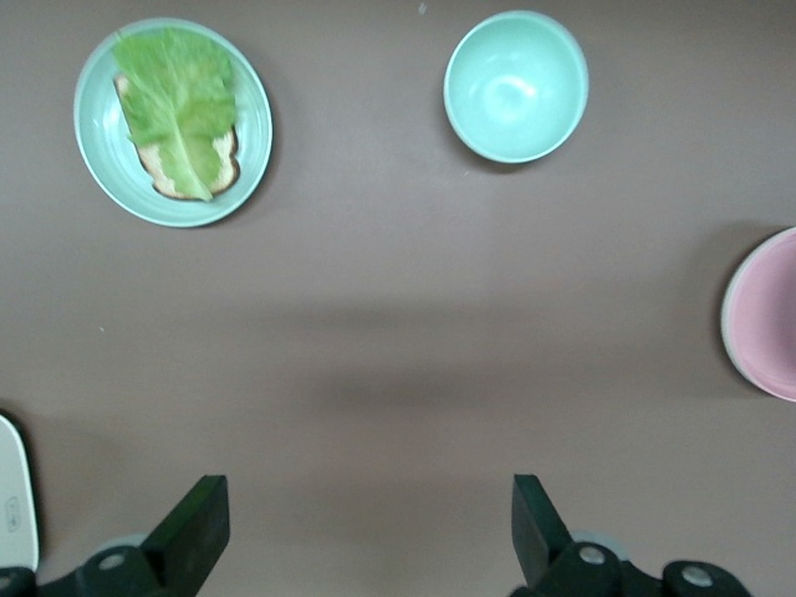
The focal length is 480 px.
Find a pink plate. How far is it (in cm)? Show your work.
Location: (768, 316)
Opposite edges: (758, 246), (758, 387)
Apparent size = 387 - 246 = 141 px
True size ≈ 15.7 cm
Distance from the camera = focal length × true size / apparent size = 480 × 15.7 / 141 = 53.4 cm
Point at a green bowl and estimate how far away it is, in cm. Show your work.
Location: (515, 86)
Opposite edges: (443, 87), (588, 87)
Apparent size = 588 - 443 = 145 px
True size ≈ 13.8 cm
Distance from the camera = focal length × true size / apparent size = 480 × 13.8 / 145 = 45.7 cm
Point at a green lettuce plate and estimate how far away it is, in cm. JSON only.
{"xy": [173, 121], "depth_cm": 47.8}
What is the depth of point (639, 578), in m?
0.103
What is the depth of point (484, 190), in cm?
52.1
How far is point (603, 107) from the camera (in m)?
0.508
